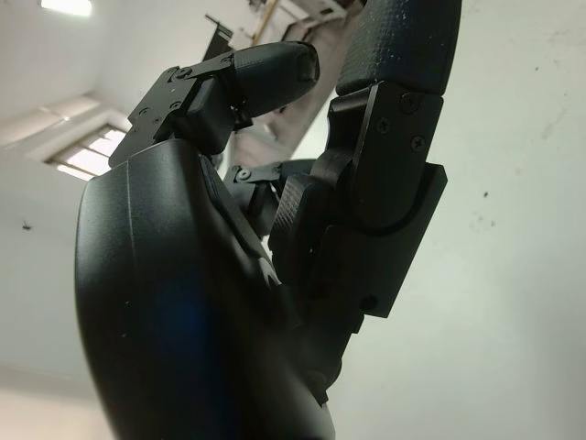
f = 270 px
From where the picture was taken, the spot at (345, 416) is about 19 centimeters away.
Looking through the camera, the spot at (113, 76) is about 271 centimeters away.
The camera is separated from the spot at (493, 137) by 18 centimeters.
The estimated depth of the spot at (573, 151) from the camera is 13 centimeters.
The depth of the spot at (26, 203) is 194 centimeters.
